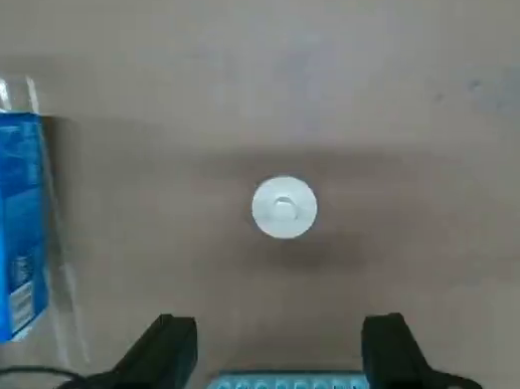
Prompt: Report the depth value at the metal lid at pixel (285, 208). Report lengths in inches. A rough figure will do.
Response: 14 inches

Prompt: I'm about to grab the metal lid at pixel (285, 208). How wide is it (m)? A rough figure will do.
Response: 0.06 meters

